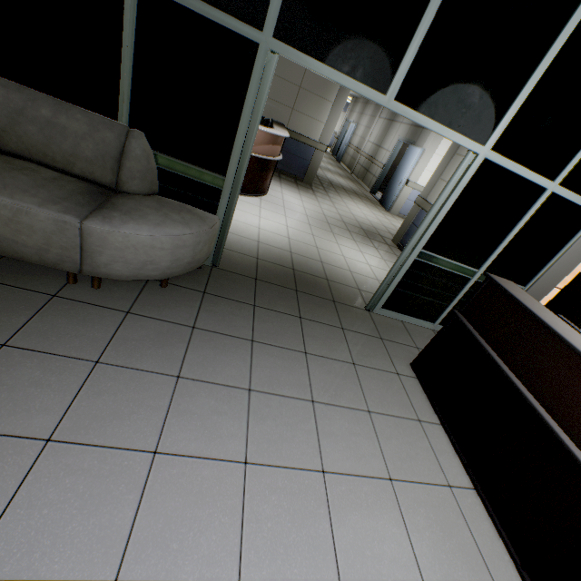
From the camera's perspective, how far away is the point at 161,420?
1.70 metres

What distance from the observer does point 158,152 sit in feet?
8.37

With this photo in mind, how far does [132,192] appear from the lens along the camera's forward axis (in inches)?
97.7

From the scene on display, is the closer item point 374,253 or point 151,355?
point 151,355

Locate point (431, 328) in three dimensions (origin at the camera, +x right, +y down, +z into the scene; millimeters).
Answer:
(1927, 514, 3965)

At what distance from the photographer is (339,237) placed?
18.7ft

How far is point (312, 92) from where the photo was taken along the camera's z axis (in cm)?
735

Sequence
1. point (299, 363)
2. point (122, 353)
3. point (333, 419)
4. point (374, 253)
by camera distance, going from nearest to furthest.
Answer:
point (122, 353) < point (333, 419) < point (299, 363) < point (374, 253)

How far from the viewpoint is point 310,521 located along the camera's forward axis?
157cm

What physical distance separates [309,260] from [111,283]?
259cm

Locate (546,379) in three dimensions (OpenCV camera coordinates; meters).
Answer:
(1.67, 0.58, 1.90)

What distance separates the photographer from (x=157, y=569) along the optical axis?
1.22 m

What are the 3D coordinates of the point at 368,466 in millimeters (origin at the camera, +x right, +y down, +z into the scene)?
(524, 1186, 1962)

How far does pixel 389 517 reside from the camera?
174 centimetres

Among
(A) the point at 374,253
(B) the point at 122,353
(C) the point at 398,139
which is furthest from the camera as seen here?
(C) the point at 398,139

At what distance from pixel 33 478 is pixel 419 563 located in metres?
2.00

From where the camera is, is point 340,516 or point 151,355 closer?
point 340,516

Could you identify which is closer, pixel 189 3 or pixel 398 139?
pixel 189 3

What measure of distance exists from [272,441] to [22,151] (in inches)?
111

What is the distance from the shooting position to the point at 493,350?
2.29 meters

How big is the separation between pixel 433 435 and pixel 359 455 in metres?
0.82

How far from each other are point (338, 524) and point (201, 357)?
1.35m

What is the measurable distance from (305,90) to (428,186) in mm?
3995
